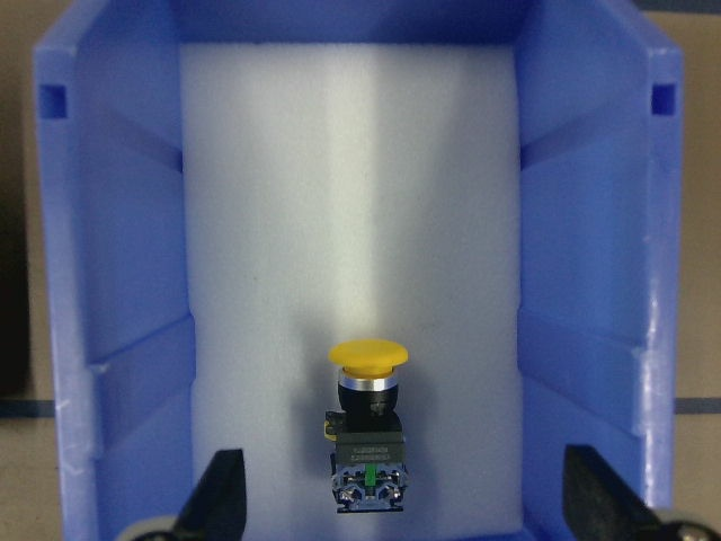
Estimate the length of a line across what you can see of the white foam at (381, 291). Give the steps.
True size ~ 17.4 cm
Edge pixels: (191, 293), (518, 290)
Apparent size = sqrt((518 - 191)**2 + (293 - 290)**2) = 327 px
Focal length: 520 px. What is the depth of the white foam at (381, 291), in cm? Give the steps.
Distance = focal length * true size / apparent size = 520 * 17.4 / 327 = 27.7 cm
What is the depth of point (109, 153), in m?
0.186
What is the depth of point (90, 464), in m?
0.169
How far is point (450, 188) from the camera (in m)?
0.279
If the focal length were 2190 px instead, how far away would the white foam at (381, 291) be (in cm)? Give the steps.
Distance = focal length * true size / apparent size = 2190 * 17.4 / 327 = 116.5 cm
